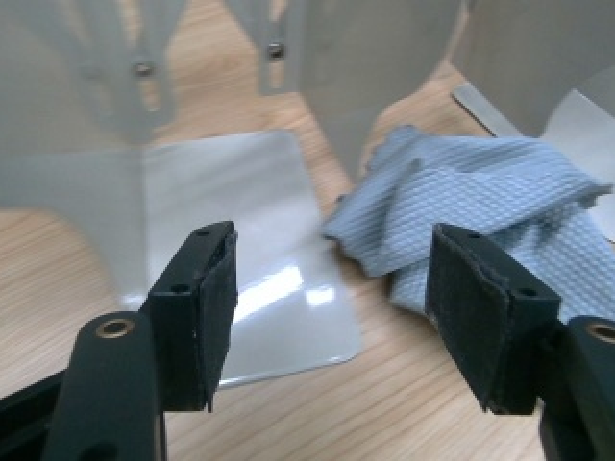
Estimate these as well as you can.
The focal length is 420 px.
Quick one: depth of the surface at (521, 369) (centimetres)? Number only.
7.3
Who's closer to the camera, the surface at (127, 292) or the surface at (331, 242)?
surface at (127, 292)
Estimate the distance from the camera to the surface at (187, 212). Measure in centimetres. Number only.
23.9
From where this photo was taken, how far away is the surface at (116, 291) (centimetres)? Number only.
19.4
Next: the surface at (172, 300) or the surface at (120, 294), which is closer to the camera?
surface at (172, 300)
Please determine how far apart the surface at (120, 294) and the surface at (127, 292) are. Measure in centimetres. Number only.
0.4
